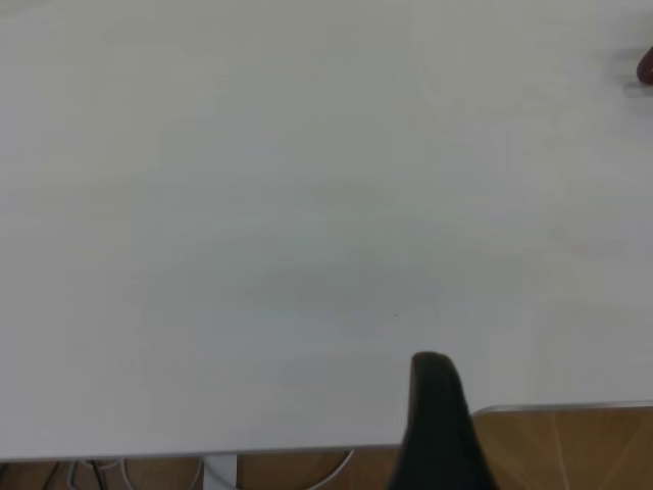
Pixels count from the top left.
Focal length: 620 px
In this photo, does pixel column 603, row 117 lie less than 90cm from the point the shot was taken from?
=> Yes
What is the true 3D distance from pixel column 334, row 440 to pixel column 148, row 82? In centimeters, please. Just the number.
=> 37.2
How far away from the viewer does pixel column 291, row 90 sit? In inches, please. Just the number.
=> 23.2
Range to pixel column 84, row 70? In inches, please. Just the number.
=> 23.6
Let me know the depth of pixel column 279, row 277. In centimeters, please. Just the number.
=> 50.5
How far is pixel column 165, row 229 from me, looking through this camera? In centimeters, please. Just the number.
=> 52.4
